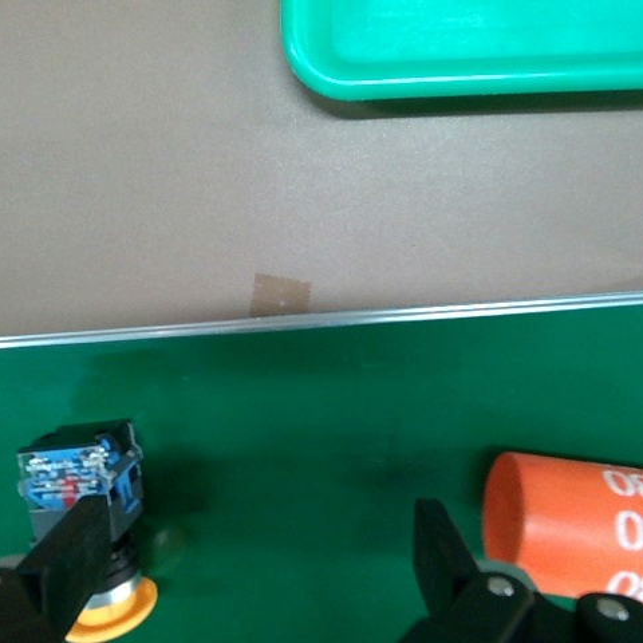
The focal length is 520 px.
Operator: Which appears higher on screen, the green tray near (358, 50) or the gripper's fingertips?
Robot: The green tray near (358, 50).
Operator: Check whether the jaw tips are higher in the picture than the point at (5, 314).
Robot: No.
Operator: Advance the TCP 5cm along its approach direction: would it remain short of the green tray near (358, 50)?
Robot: Yes.
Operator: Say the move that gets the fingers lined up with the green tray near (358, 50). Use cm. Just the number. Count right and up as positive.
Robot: [+3.9, +17.7]
